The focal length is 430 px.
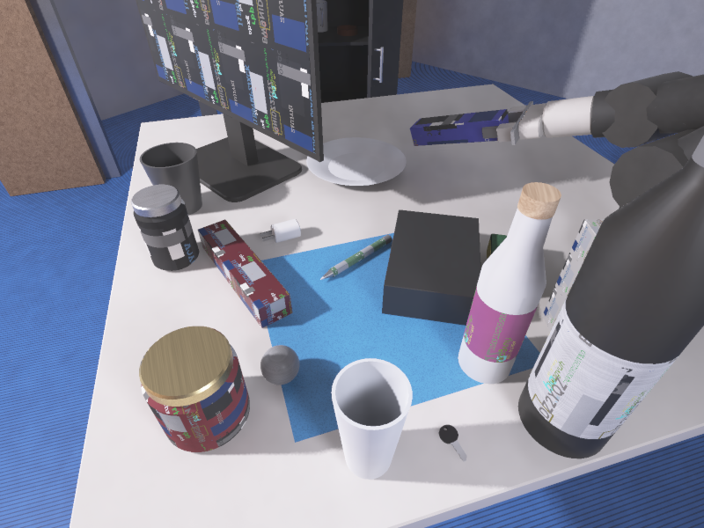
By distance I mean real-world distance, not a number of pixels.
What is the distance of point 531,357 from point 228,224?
452 millimetres

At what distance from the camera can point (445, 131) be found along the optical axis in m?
0.799

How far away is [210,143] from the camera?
902mm

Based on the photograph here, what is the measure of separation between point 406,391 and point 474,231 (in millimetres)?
318

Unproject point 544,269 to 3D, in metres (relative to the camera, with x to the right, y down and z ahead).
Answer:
(0.175, 0.005, 0.393)

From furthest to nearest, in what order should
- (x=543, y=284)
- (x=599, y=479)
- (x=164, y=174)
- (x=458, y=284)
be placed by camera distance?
(x=599, y=479) > (x=164, y=174) > (x=458, y=284) > (x=543, y=284)

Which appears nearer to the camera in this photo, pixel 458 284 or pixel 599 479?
pixel 458 284

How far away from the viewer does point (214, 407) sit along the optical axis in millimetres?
385

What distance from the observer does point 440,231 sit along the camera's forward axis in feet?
1.994

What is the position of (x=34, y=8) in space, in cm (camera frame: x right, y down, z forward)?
(-125.1, -100.8, 170.5)

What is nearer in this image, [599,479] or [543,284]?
[543,284]

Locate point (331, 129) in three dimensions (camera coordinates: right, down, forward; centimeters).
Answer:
(-4.7, -30.3, 97.6)

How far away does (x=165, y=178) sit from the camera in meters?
0.664

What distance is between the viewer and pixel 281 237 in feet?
2.163

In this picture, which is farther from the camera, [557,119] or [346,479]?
[557,119]

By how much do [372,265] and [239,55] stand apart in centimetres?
37.8

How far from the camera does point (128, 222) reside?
0.712 m

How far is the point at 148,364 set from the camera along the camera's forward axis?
1.267ft

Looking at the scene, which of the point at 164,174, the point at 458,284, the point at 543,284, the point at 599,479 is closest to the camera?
the point at 543,284

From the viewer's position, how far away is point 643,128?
1.976 feet

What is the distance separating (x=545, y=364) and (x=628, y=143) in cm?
42.0

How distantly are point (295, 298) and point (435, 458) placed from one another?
0.266 meters

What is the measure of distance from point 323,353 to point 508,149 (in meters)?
0.635
